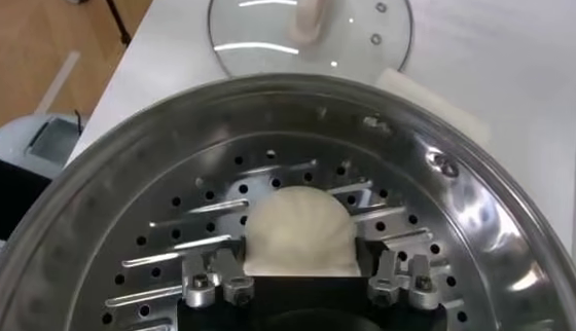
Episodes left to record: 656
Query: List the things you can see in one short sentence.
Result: There is a metal steamer with holes in its base, a pale rounded bun, a black and silver gripper, a glass lid and a white tabletop.
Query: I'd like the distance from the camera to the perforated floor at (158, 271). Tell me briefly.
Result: Approximately 23.7 cm.
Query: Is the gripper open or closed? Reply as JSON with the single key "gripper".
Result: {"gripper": "open"}
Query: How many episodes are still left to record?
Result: 656 episodes
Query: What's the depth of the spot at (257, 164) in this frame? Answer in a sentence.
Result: The spot at (257, 164) sits about 25.7 cm away.
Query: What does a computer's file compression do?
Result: It encodes a file's data more efficiently so that it takes up less storage space.
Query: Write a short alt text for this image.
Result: Gripper at a pale bun in a metal steamer
